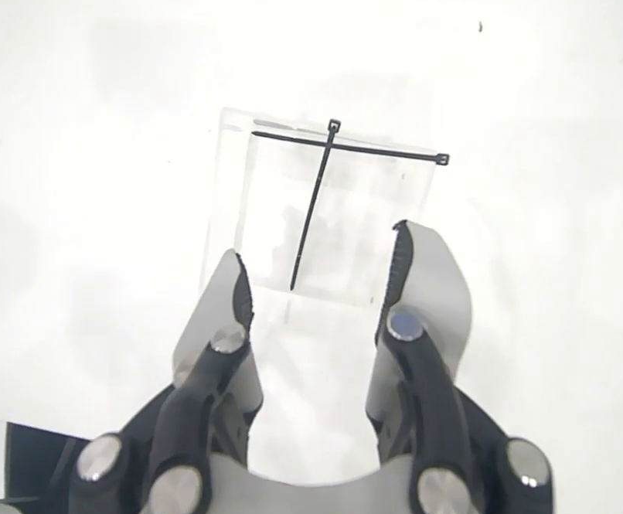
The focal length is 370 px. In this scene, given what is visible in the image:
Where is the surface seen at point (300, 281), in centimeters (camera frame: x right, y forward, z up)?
(-0.4, 19.6, -1.3)

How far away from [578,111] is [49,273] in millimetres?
297

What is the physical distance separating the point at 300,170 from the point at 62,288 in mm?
158

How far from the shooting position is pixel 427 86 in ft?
0.55

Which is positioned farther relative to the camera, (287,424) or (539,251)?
(287,424)

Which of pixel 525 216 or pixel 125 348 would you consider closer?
pixel 525 216

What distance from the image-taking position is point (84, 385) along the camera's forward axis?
8.80 inches

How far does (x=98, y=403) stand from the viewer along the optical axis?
0.739 feet

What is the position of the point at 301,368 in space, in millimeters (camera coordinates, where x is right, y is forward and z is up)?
(-3, 207, -66)

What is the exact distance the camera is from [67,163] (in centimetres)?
19.3

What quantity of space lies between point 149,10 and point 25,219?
0.13 metres

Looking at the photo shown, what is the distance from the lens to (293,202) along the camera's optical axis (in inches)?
7.35

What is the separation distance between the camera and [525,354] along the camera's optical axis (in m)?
0.20

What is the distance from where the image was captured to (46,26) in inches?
7.01

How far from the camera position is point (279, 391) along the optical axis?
21.2 centimetres

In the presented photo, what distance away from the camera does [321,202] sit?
0.18m

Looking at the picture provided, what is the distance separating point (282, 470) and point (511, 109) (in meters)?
0.25

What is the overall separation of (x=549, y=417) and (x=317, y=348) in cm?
14.8

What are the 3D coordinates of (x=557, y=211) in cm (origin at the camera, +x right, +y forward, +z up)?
(12.9, 17.5, 2.4)

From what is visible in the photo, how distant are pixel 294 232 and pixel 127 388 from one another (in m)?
0.15
